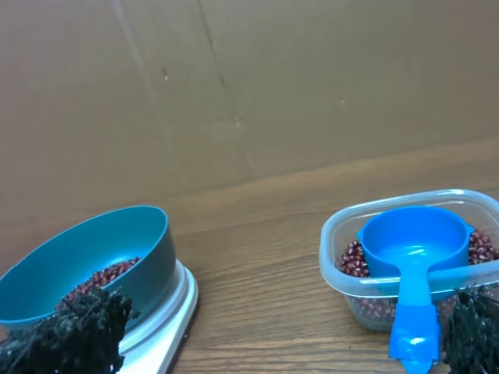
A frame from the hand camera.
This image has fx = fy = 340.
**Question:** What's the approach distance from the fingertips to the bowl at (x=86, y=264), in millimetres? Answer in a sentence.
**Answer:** Looking down the gripper's axis, the fingertips are behind the bowl at (x=86, y=264) by 247 millimetres.

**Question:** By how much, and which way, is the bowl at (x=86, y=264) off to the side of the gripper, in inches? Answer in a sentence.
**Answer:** To line the gripper up with the bowl at (x=86, y=264), it needs to move 9.5 inches left.

